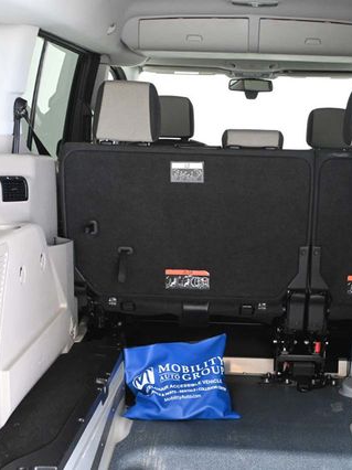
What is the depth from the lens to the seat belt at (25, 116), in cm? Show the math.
Edges: (18, 97), (18, 153)
Physical size across the line of sight ~ 17.0 cm
Size in pixels = 153 - 97 = 56 px
Focal length ~ 760 px
Distance = focal length * physical size / size in pixels = 760 * 17.0 / 56 = 230.7 cm
